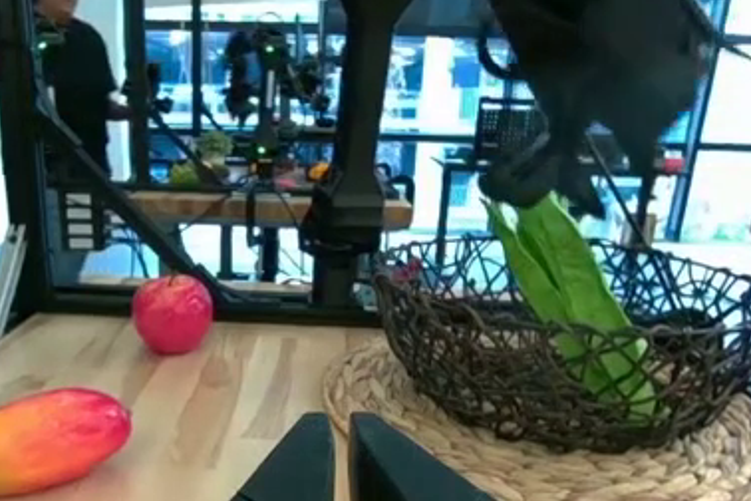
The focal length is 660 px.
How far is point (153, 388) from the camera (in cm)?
57.5
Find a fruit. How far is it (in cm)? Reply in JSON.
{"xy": [32, 444], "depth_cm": 39.4}
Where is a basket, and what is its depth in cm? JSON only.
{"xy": [704, 338], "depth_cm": 39.3}
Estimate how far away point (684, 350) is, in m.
0.395
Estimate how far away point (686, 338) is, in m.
0.392
